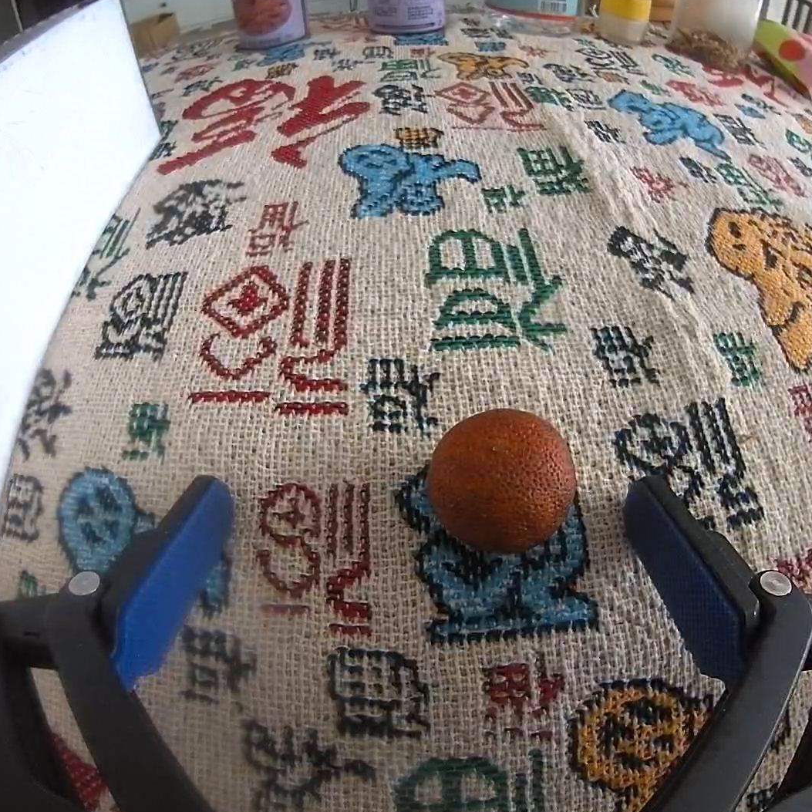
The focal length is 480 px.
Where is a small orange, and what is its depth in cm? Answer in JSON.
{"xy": [500, 482], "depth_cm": 9.0}
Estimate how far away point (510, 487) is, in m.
0.089
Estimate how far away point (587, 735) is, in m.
0.075
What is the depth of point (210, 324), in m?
0.147
